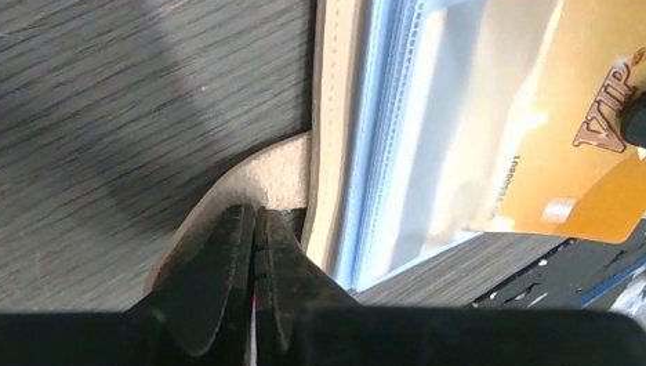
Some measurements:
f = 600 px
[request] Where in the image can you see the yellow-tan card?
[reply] (x=573, y=142)
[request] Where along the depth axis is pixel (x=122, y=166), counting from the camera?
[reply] The z-distance from the camera to pixel (x=122, y=166) is 122 mm.
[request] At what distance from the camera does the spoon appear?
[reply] I can't tell, because I don't see any spoon.
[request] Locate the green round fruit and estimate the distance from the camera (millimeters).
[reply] I don't see a green round fruit.
